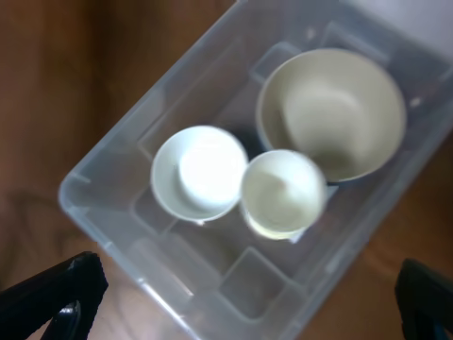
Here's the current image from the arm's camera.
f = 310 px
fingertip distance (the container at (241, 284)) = 332 mm.
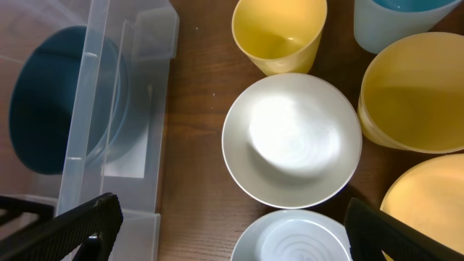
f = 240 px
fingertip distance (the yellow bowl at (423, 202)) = 198 mm.
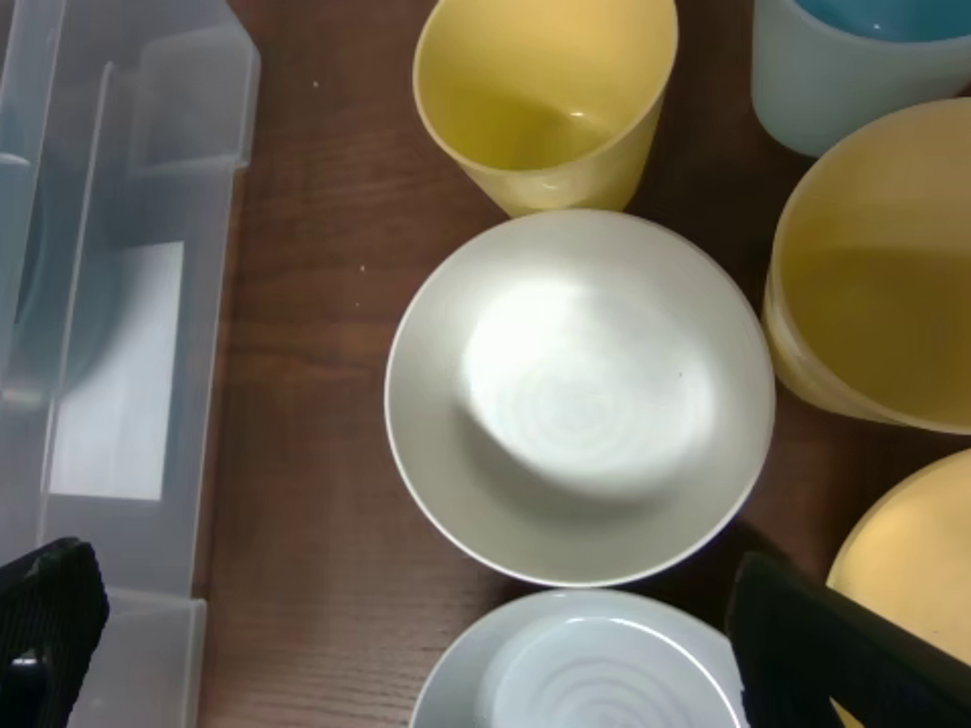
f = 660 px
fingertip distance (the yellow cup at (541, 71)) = 210 mm.
